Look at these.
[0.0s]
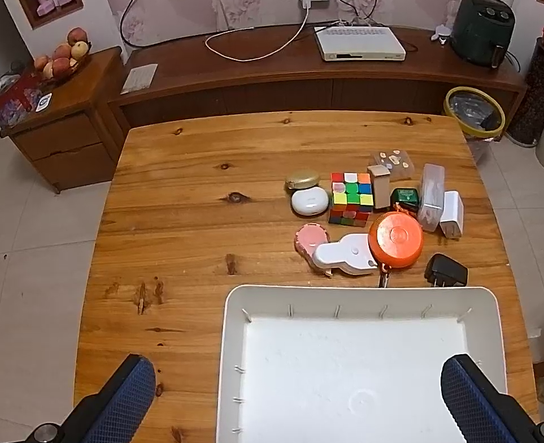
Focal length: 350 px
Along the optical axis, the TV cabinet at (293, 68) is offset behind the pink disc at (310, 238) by 27.7 inches.
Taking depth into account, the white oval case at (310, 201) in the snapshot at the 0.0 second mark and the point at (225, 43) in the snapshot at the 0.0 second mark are 44.2 inches apart.
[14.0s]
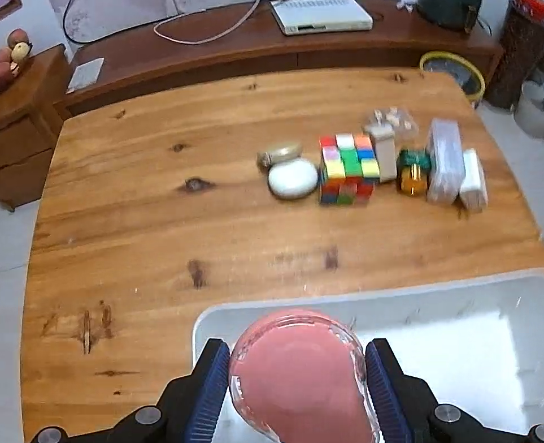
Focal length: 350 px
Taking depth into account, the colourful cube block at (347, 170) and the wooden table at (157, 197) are 8.5 inches apart.
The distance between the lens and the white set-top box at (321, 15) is 41.5 inches.
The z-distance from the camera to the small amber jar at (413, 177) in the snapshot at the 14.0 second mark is 13.9 inches.
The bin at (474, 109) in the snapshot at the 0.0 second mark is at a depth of 44.9 inches.
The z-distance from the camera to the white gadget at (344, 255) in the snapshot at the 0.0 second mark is 16.9 inches.
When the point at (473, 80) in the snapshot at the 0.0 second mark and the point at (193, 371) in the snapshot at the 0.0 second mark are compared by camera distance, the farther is the point at (473, 80) in the snapshot at the 0.0 second mark.
